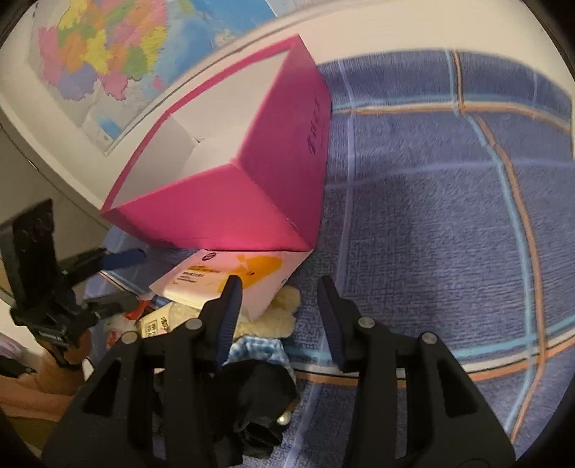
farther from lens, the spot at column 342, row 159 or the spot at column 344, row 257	The spot at column 342, row 159.
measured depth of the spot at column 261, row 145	4.8in.
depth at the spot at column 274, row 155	5.3in.
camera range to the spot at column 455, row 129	6.8in.
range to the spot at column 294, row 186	6.2in.
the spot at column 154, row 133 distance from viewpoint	13.3in.
